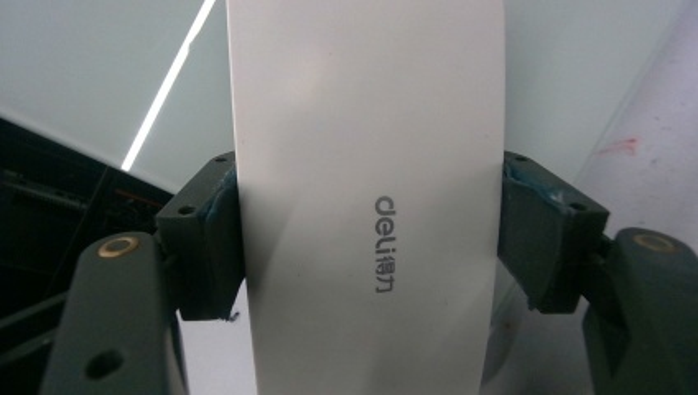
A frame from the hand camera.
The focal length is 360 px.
Point to the white eraser block, then give the depth in m.

(371, 198), 0.09m

